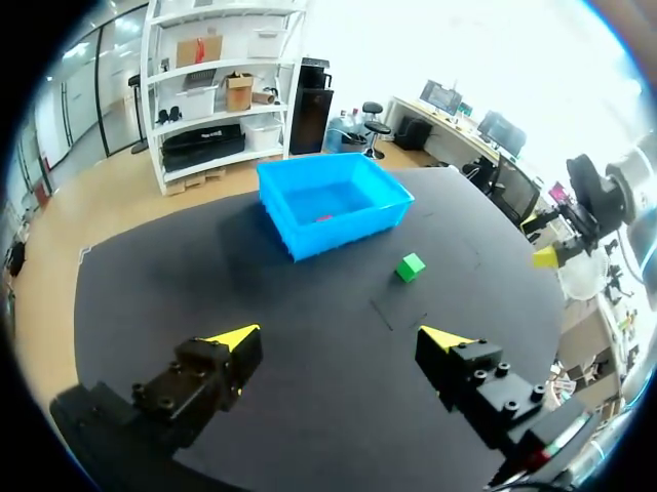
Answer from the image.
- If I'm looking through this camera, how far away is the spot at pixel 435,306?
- Approximately 0.304 m.
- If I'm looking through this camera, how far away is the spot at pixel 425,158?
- Approximately 2.656 m.
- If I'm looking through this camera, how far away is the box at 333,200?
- Approximately 0.409 m.
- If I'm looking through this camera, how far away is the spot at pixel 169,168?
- Approximately 1.202 m.
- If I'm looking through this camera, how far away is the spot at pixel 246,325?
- Approximately 0.234 m.
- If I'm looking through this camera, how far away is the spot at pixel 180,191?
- Approximately 1.323 m.
